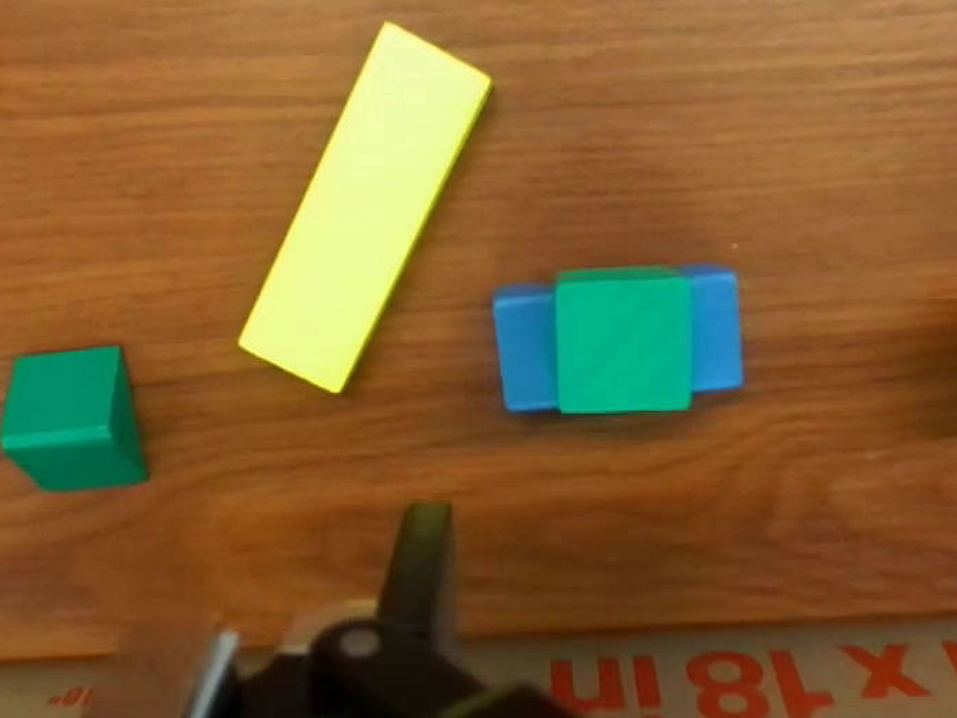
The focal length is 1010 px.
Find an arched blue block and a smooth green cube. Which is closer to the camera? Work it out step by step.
Arched blue block: pixel (718, 328), depth ≈ 24.9 cm
Smooth green cube: pixel (624, 341), depth ≈ 22.4 cm
Comparison: 22.4 < 24.9
Answer: smooth green cube
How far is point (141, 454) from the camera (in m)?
0.286
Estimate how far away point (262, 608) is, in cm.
30.3
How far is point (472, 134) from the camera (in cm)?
26.8
